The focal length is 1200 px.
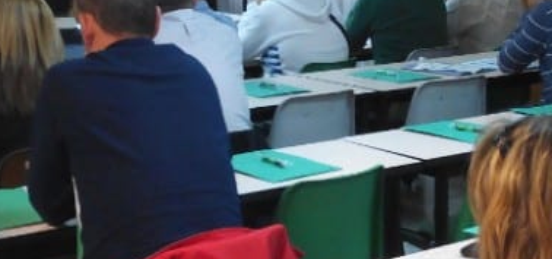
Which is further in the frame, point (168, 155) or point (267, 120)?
point (267, 120)

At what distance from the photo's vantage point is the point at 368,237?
134 inches

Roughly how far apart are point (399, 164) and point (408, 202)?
248 cm

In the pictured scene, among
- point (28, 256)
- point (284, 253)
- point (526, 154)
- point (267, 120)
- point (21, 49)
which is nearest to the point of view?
point (526, 154)

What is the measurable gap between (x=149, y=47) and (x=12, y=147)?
51.4 inches

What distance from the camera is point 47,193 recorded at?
2801mm

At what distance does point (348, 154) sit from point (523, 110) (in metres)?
1.14

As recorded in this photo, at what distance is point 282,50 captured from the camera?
6226 millimetres

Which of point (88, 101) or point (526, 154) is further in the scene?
point (88, 101)

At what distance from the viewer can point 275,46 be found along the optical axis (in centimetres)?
624

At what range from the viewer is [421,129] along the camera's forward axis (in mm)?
4211

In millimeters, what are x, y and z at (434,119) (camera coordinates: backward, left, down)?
(-5130, -681, -44)

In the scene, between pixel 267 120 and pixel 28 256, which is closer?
pixel 28 256

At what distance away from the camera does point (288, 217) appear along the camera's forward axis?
10.3 feet

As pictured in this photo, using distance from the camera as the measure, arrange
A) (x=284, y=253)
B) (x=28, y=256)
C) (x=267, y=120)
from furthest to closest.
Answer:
(x=267, y=120) → (x=28, y=256) → (x=284, y=253)

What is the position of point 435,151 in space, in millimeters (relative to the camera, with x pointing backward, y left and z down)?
(-3834, -513, 71)

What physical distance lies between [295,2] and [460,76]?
3.65ft

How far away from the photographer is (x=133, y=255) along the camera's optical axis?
8.84ft

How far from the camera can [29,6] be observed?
4.00 m

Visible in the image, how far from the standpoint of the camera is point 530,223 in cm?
142

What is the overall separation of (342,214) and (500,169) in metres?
1.84

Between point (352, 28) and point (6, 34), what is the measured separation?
10.6 ft

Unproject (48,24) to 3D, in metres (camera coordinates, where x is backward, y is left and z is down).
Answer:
(-4.04, 0.75, -0.35)
